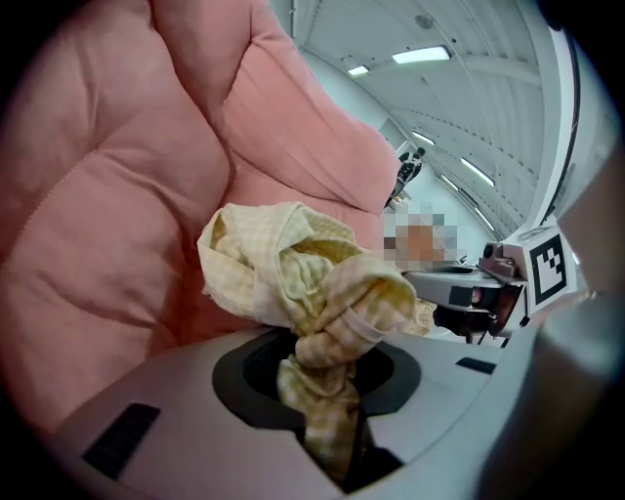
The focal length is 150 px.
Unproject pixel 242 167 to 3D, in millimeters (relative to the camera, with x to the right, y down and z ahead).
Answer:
(-110, -127, 203)

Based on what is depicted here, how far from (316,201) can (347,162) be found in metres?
0.092

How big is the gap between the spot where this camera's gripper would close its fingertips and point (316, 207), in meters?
0.201

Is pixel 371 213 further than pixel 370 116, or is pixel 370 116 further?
pixel 370 116

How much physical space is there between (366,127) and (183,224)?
34.0cm

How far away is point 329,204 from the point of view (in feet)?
0.941

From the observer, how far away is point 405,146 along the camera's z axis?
4604 mm

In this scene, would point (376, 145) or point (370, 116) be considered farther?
point (370, 116)

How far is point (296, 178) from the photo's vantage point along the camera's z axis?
0.236 meters

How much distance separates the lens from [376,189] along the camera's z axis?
12.14 inches

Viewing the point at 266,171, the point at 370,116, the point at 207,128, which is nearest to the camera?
the point at 207,128

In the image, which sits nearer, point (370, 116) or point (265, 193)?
point (265, 193)

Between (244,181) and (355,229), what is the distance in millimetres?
233

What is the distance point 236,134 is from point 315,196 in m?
0.170

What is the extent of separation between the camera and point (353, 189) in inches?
11.18

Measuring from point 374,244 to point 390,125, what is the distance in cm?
637.1

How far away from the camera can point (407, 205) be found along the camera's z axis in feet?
16.380

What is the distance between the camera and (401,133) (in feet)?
14.033

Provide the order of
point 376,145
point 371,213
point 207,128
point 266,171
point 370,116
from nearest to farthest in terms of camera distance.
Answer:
point 207,128 → point 266,171 → point 376,145 → point 371,213 → point 370,116

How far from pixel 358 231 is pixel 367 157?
0.508 feet

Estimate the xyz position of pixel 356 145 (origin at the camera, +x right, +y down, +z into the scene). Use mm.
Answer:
(82, -189, 231)

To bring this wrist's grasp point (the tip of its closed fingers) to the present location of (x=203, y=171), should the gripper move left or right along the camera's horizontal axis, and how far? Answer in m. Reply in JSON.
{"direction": "left", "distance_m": 0.135}

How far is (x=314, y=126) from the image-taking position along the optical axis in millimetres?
191

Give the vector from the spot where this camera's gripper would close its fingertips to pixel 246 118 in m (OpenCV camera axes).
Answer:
(-0.100, -0.235, 0.047)

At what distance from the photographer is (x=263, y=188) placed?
0.711 feet

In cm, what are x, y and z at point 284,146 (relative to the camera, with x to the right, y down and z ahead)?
(-4.2, -15.3, 19.6)
